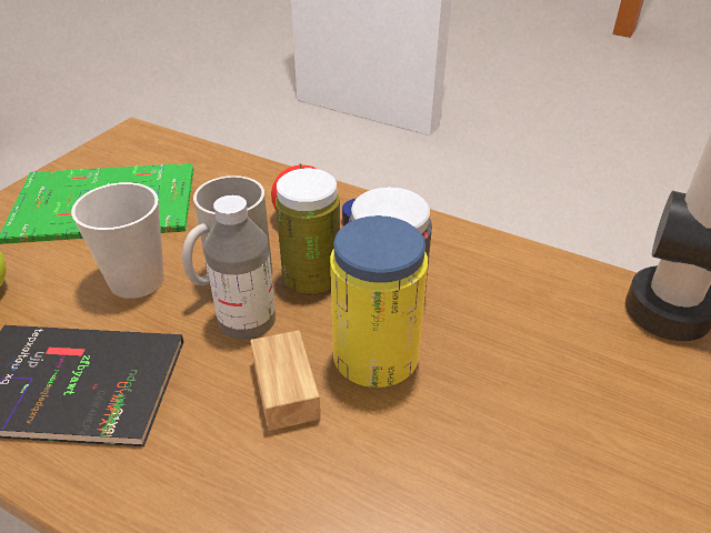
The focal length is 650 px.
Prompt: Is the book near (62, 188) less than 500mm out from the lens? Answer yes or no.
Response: No

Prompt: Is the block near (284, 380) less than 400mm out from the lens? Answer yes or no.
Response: No

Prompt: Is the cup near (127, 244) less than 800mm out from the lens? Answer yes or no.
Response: Yes

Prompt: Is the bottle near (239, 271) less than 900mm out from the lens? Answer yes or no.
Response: Yes

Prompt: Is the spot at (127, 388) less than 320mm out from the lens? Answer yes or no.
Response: No

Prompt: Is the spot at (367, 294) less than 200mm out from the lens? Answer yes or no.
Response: No

